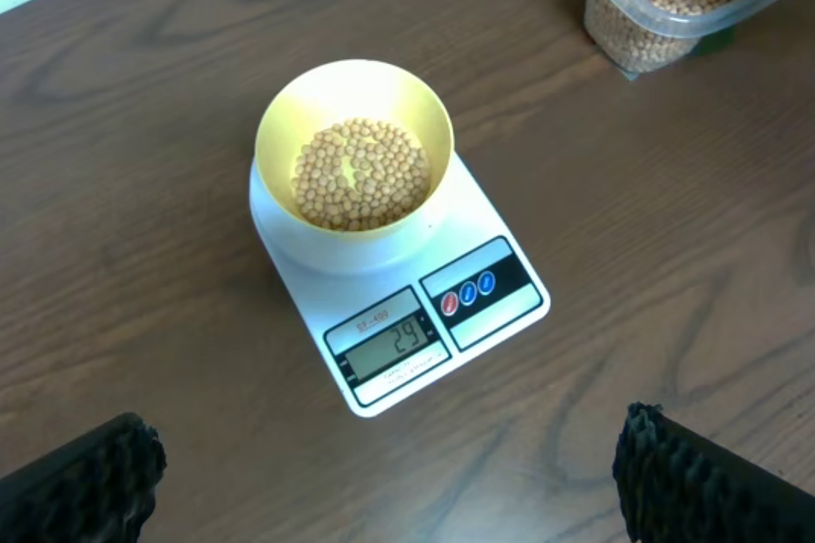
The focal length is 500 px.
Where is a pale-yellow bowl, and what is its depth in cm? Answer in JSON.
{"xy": [347, 88], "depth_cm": 32.9}
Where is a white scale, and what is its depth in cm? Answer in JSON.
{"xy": [408, 317], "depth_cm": 32.7}
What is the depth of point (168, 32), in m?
0.434
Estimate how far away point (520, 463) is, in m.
0.315
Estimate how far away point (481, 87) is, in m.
0.404
